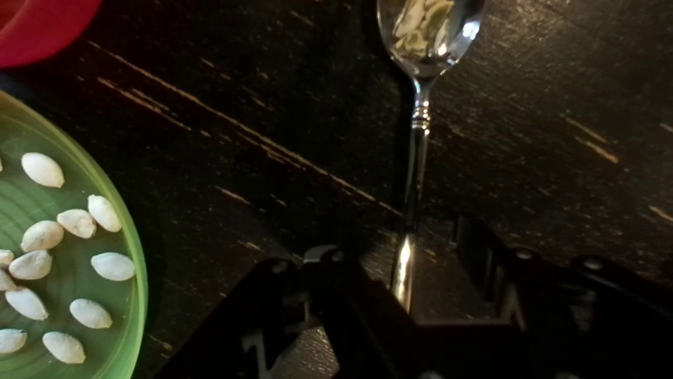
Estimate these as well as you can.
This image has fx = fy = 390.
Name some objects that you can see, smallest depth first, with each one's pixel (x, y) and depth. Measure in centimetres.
- red bowl: [31, 31], 12.7 cm
- white pumpkin seed: [409, 20], 15.9 cm
- silver metal spoon: [425, 38], 15.9 cm
- white pumpkin seed: [42, 169], 17.0 cm
- white pumpkin seed: [99, 207], 17.1 cm
- white pumpkin seed: [43, 235], 17.2 cm
- white pumpkin seed: [79, 222], 17.3 cm
- white pumpkin seed: [33, 265], 17.3 cm
- white pumpkin seed: [7, 283], 17.4 cm
- white pumpkin seed: [6, 256], 17.5 cm
- white pumpkin seed: [114, 266], 17.5 cm
- white pumpkin seed: [23, 300], 17.7 cm
- white pumpkin seed: [90, 313], 17.9 cm
- white pumpkin seed: [11, 340], 17.9 cm
- white pumpkin seed: [64, 347], 18.1 cm
- green plate: [112, 352], 18.3 cm

